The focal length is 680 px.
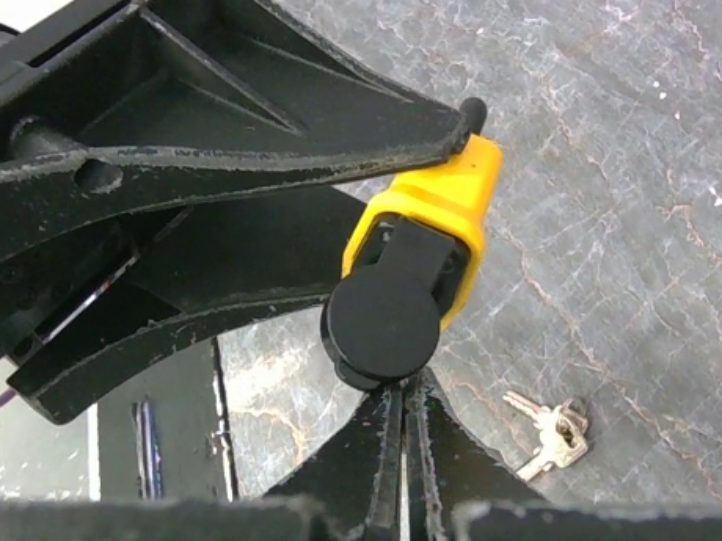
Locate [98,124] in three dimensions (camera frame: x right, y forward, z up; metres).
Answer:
(-0.061, 0.164, 0.034)

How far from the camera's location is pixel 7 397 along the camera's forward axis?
57.1cm

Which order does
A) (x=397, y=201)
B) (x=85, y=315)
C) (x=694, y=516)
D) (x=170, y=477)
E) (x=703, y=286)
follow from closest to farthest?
(x=694, y=516), (x=397, y=201), (x=85, y=315), (x=703, y=286), (x=170, y=477)

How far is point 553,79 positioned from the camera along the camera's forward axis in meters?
0.34

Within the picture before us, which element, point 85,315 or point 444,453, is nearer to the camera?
point 444,453

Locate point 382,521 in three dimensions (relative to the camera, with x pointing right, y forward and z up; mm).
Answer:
(2, 67, -25)

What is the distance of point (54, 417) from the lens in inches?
7.48

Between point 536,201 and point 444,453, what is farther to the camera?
point 536,201

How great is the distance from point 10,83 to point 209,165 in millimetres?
44

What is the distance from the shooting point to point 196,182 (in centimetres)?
15.1

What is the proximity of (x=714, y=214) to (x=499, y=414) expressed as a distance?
0.408ft

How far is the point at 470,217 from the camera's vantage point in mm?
148

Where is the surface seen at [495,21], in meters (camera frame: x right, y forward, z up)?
(0.075, 0.380, 0.139)

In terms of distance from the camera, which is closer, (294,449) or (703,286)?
(703,286)

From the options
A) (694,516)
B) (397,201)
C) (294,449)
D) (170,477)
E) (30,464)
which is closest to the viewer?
(694,516)

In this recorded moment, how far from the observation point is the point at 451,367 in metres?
0.32

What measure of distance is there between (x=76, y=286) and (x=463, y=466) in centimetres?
13.9

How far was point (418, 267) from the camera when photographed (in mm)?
136

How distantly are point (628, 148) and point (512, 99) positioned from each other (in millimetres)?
74

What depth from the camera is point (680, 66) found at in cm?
30.1

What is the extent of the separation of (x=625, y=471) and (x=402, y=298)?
175 millimetres

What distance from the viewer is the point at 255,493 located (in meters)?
0.37

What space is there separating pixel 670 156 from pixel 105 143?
233mm
